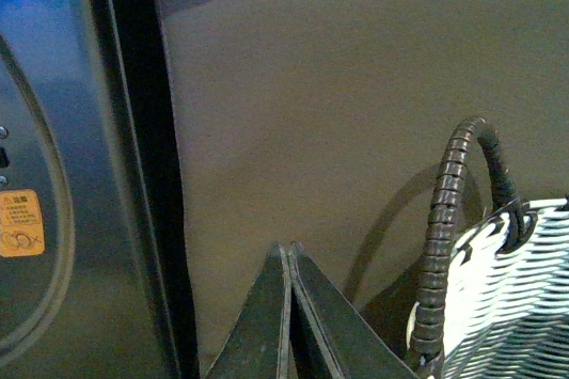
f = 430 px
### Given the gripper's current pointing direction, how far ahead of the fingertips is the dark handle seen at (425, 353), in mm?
33

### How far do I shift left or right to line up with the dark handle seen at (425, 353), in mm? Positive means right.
68

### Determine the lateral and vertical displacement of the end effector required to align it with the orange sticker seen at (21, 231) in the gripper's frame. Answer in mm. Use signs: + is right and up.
(-169, -134)

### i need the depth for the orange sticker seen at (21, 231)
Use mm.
312

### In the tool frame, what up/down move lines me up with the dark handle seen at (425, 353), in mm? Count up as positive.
-86

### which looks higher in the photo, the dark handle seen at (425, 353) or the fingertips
the fingertips

